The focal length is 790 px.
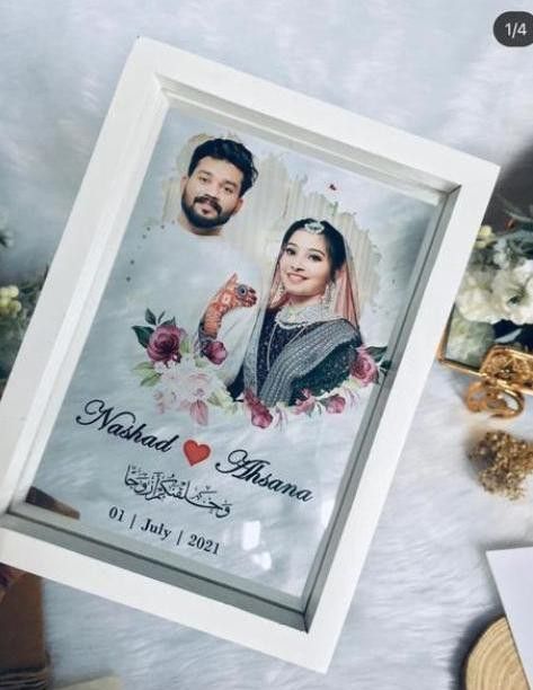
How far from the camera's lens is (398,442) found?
1.81 feet

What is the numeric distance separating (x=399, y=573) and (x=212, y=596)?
0.72 feet

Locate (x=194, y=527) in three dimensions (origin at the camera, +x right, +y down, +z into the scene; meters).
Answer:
(-0.05, 0.13, 0.58)

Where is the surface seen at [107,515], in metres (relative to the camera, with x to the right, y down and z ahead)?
(-0.12, 0.12, 0.57)

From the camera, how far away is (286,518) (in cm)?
58

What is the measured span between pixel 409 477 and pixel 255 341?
23 centimetres

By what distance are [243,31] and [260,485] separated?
1.32ft

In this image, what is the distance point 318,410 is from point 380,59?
34cm

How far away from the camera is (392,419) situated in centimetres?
55

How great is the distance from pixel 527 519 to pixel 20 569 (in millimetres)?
440

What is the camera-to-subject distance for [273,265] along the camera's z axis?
568 mm

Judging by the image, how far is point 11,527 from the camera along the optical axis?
0.55 meters

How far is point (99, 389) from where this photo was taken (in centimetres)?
57

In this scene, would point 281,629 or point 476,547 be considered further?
point 476,547

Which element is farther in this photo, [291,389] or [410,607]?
[410,607]

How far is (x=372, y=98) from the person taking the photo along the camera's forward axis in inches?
27.9

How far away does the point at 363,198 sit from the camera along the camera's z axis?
58 cm

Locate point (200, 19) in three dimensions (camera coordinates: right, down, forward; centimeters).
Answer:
(-6, -29, 70)

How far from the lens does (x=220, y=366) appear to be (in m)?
0.57

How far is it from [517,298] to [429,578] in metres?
0.27
